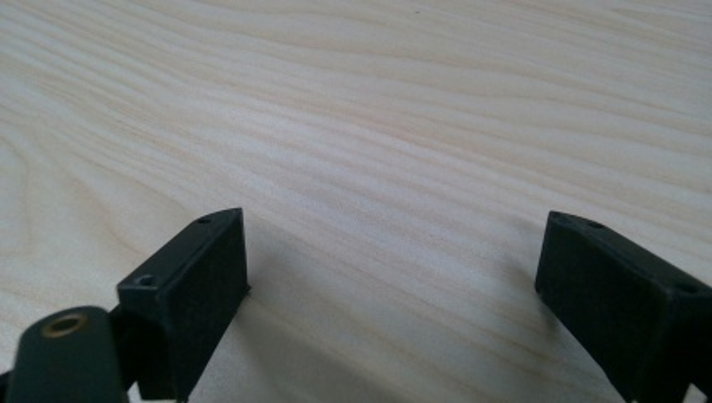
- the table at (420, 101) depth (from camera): 135 mm
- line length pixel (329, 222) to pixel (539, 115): 86 mm
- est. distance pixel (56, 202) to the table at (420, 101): 126 mm
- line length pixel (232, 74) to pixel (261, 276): 83 mm
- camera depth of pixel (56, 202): 114 mm
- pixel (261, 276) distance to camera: 103 mm
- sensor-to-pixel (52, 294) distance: 100 mm
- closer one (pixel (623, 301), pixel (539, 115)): Pixel (623, 301)
